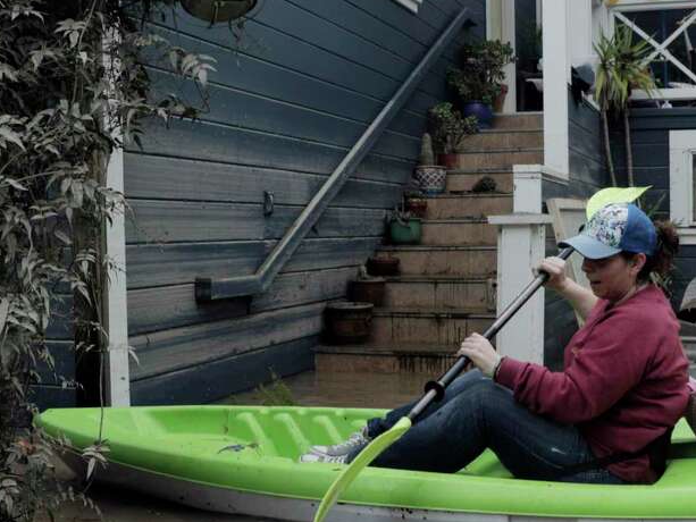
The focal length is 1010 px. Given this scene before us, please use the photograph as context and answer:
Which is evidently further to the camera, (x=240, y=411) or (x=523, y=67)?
(x=523, y=67)

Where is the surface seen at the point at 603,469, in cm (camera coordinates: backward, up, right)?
(-351, -73, 90)

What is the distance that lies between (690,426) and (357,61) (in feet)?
16.2

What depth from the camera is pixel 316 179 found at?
7.24 m

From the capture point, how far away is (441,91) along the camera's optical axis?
32.2ft

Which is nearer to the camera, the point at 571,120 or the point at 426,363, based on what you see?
the point at 426,363

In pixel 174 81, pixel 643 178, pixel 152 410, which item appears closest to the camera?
pixel 152 410

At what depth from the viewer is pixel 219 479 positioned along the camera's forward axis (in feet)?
12.4

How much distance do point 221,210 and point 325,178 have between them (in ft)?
4.91

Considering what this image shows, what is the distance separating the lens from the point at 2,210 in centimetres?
255

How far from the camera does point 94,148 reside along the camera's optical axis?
107 inches

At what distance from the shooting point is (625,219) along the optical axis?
3294mm

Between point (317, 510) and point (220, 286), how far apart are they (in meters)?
2.59

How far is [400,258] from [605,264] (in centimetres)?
470

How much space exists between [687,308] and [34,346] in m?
5.63

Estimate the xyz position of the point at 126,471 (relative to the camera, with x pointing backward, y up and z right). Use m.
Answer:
(-3.98, -0.81, -0.85)

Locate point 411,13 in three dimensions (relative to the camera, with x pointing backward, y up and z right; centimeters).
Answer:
(-901, 221, 57)

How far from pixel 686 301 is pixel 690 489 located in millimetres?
4230

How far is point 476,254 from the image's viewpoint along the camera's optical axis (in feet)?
25.5

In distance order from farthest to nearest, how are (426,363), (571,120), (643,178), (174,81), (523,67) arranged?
(523,67)
(643,178)
(571,120)
(426,363)
(174,81)

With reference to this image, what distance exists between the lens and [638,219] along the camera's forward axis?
3.32 meters

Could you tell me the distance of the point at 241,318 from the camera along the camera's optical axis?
626cm

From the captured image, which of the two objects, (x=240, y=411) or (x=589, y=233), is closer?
(x=589, y=233)
